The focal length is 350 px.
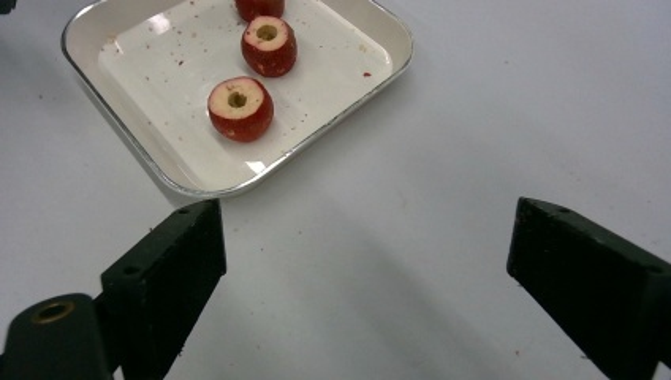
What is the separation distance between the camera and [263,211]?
16.2 centimetres

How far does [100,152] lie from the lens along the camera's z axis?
0.568 ft

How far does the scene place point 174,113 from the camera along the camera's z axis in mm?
181

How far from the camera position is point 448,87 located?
197mm

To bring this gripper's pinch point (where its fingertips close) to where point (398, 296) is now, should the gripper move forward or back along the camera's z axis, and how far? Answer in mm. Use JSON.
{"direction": "forward", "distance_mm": 34}

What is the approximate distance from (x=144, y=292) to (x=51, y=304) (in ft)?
0.057

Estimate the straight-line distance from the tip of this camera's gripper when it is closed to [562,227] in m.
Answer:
0.056

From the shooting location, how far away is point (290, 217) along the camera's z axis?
16.1cm

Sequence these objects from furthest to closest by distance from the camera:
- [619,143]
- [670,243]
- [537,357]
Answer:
[619,143] > [670,243] > [537,357]

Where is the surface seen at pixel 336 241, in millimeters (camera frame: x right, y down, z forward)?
(1, 24, 157)

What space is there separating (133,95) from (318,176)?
112 mm

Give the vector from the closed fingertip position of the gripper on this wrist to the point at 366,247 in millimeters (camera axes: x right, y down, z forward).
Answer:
(5, 20, 43)

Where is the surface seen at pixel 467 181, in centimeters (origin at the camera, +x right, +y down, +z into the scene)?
(6.6, -0.4, 17.2)

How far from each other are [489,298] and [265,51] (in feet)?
0.520

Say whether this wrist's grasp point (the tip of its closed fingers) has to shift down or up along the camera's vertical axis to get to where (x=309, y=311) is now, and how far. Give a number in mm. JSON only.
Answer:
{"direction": "down", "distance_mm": 44}

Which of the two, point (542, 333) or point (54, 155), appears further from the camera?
point (54, 155)

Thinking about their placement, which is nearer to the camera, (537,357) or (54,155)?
(537,357)

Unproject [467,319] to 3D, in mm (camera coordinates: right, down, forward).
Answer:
(56, 54, 143)

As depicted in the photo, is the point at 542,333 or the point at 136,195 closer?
the point at 542,333

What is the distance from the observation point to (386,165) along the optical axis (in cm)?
17.4

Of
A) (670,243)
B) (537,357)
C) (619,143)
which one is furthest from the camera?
(619,143)

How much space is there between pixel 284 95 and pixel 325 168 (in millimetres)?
49

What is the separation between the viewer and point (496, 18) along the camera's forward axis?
0.733 feet

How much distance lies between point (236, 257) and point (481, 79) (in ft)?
0.549

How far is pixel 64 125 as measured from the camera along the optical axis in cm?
18.0

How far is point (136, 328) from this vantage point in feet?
0.201

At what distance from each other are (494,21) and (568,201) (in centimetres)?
12.8
